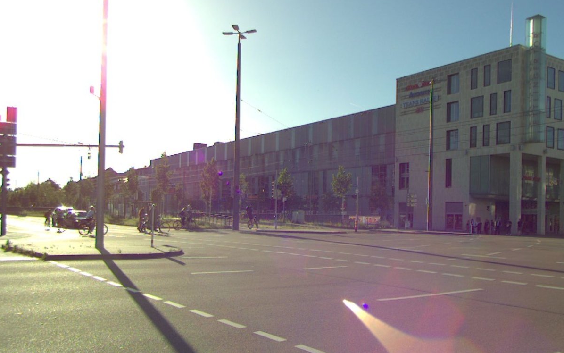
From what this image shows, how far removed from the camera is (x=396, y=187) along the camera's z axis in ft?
223

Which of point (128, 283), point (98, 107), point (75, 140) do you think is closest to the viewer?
point (128, 283)

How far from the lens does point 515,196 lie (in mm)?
55057

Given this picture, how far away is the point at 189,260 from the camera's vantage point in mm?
11496

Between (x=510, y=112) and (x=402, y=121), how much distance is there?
50.0ft

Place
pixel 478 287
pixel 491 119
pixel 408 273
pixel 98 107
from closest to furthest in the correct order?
pixel 478 287
pixel 408 273
pixel 98 107
pixel 491 119

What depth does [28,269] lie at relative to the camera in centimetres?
892

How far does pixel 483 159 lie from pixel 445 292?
5451cm

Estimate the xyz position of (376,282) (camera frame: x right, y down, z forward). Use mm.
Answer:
(1833, 1983, 9032)

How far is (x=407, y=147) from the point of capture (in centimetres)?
6709

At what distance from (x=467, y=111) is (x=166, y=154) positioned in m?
37.9

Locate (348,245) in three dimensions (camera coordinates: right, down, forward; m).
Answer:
(2.44, 2.48, 17.26)

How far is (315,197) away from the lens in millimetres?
74067

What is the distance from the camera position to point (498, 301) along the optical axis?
7647 millimetres

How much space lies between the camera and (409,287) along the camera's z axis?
8619 millimetres

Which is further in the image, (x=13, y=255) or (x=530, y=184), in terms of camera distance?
(x=530, y=184)

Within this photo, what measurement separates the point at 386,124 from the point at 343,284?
211 feet

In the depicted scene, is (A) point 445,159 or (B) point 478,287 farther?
(A) point 445,159

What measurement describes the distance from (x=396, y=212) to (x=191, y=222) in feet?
132

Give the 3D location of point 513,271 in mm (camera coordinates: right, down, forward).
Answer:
(5569, 2209, 11358)

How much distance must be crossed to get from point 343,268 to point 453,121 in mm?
55416

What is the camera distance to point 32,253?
1138 centimetres
